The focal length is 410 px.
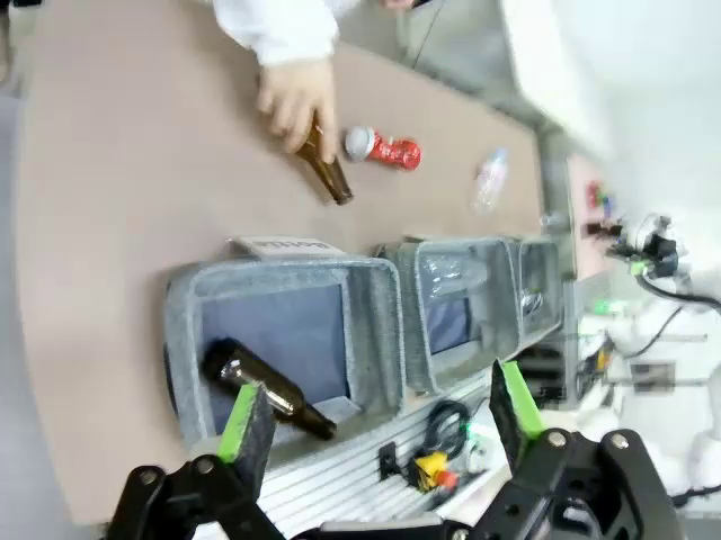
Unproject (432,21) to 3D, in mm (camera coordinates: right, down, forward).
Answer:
(403, -1434, 1972)

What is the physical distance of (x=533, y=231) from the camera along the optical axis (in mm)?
1061

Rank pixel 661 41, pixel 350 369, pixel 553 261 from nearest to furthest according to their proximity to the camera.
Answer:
pixel 350 369, pixel 553 261, pixel 661 41

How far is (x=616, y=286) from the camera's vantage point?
284.5 centimetres

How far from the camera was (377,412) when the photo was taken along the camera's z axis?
552mm

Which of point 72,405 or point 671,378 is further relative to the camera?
point 671,378

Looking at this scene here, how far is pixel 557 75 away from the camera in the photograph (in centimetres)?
137.8

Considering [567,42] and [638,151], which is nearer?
[567,42]

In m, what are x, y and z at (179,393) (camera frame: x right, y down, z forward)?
(-0.177, 0.115, 0.363)

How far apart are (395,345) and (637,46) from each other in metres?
2.510

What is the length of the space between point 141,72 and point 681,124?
3595 millimetres

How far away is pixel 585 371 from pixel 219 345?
80.65 inches

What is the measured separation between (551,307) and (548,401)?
1.233 m

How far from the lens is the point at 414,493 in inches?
35.18

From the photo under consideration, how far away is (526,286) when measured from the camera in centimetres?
100.5

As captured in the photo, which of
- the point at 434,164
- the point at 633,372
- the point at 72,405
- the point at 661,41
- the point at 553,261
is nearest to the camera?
the point at 72,405

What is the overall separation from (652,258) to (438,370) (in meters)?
0.515

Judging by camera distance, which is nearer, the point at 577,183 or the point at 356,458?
the point at 356,458

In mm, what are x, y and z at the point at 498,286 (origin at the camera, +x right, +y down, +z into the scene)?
(266, 20, 759)

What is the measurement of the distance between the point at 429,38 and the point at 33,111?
7.270 ft

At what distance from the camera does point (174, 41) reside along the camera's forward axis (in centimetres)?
38.4

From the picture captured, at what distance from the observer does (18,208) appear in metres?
0.282

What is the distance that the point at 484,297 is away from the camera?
77.9 centimetres
